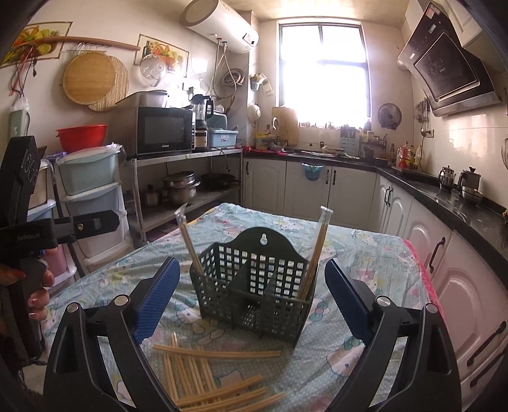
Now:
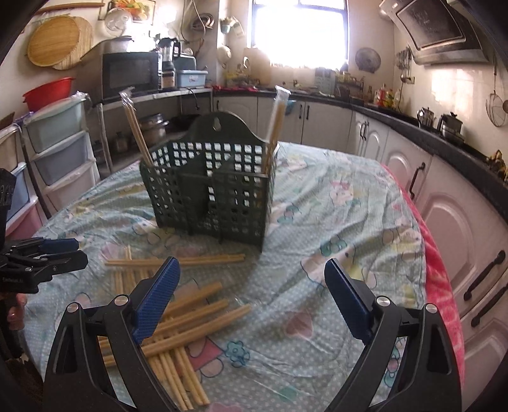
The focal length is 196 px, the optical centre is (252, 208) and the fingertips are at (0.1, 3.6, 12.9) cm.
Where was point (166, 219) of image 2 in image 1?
[210, 312]
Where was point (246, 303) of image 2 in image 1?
[281, 390]
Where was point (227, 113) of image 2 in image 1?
[273, 228]
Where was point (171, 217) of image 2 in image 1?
[216, 313]
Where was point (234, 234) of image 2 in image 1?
[273, 334]
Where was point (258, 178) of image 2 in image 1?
[300, 303]
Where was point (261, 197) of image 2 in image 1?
[300, 315]
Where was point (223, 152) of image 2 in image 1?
[267, 264]
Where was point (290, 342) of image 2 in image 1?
out of view
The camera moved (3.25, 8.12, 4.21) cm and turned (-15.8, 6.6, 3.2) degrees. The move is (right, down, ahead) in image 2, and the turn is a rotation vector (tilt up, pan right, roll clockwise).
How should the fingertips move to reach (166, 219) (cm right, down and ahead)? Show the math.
Same point in image 1: (210, 312)
Lens distortion: too large to triangulate
Estimated depth ≈ 27.7 cm
Right of the camera ≈ -13.1 cm
Down from the camera ≈ 1.7 cm
From the fingertips = (right, down, depth) - fingertips = (-13.1, 1.7, 27.7) - (0.1, 3.6, 12.9) = (-13.2, -1.9, 14.8) cm
Would the fingertips close on that exact spot? no
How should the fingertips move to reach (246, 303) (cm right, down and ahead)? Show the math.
Same point in image 1: (281, 390)
Lens distortion: too large to triangulate
Estimated depth ≈ 18.7 cm
Right of the camera ≈ -0.6 cm
Down from the camera ≈ 9.9 cm
From the fingertips = (right, down, depth) - fingertips = (-0.6, 9.9, 18.7) - (0.1, 3.6, 12.9) = (-0.7, 6.3, 5.8) cm
Would the fingertips close on that exact spot? no
